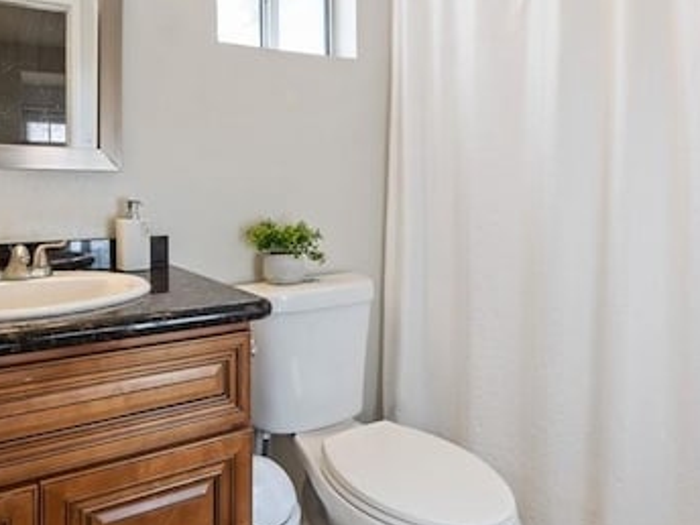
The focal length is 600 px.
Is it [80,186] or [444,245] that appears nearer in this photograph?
[80,186]

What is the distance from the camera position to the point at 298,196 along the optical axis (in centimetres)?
185

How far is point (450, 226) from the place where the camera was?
1.91 m

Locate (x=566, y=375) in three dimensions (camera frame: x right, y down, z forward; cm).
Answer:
(55, 28, 163)

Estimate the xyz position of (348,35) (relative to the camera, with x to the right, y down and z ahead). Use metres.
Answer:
(-0.01, -0.76, 1.95)

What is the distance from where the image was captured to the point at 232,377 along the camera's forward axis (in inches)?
44.7

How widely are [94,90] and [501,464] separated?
152 cm

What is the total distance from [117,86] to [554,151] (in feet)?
3.73

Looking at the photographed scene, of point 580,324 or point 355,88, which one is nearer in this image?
point 580,324

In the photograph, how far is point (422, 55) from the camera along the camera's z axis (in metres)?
1.93

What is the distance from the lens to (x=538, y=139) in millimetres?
1648

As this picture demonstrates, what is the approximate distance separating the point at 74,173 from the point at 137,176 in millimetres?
161

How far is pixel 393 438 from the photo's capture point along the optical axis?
5.30 feet

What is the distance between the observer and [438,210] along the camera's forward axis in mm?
1936

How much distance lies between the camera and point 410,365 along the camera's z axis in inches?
80.3

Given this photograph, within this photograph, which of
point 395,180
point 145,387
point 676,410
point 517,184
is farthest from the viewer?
point 395,180

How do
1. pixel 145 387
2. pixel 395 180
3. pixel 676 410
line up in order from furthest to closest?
pixel 395 180, pixel 676 410, pixel 145 387

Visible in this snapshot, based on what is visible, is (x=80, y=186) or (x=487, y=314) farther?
(x=487, y=314)

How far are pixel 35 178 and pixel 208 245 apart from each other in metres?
0.49

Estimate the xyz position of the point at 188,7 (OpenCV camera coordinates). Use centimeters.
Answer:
(-45, -71, 157)

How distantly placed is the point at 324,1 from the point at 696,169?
1279 mm

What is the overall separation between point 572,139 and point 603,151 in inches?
3.5

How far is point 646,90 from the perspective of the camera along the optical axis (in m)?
1.41
